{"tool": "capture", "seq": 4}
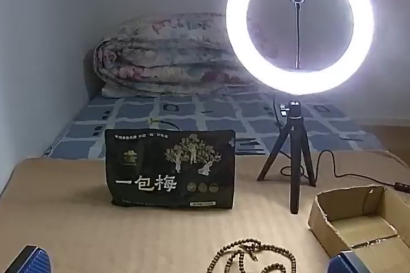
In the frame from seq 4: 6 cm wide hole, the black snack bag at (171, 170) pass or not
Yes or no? No
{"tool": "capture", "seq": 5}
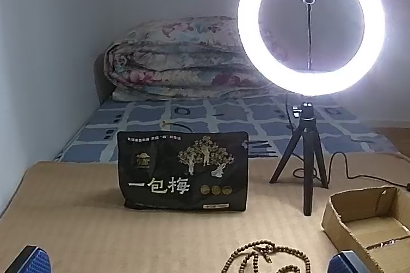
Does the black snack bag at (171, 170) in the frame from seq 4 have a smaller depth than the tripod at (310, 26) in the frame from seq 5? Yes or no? No
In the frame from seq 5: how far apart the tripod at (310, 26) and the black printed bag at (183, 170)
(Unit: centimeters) 33.3 cm
